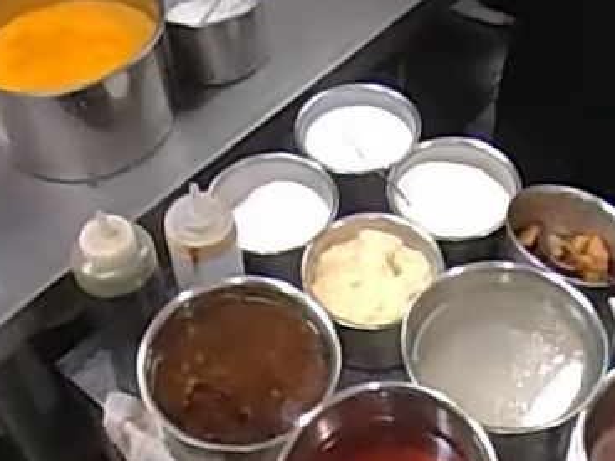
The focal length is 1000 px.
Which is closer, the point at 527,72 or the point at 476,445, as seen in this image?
the point at 476,445

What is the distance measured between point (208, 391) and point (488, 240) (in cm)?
27.8

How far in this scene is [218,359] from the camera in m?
0.835

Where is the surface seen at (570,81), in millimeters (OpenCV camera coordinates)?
(444, -251, 1664)

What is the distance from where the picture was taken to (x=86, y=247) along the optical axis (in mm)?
756

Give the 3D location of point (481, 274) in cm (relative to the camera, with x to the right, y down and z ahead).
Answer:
(14.4, 3.6, 82.1)

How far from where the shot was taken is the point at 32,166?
97.0 cm

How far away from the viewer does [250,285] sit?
0.836 m

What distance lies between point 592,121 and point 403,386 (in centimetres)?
102.6

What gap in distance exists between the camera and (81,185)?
0.965 metres

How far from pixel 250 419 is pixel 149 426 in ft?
0.364

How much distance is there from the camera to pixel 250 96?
1045 mm

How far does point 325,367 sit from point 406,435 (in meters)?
0.086

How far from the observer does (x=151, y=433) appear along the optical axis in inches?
32.94

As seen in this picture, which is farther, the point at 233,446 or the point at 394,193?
the point at 394,193

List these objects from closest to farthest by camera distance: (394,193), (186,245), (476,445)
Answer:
1. (476,445)
2. (186,245)
3. (394,193)

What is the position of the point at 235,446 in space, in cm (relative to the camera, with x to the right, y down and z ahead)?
(-5.4, 16.1, 75.0)

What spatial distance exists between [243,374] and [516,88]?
102.2 centimetres

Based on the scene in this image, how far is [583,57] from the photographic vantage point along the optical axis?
161.2cm

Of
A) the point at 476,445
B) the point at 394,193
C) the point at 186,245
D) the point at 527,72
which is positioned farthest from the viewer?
the point at 527,72

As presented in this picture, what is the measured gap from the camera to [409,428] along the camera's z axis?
773mm

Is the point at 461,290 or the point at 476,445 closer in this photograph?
the point at 476,445

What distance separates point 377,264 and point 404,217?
48 millimetres
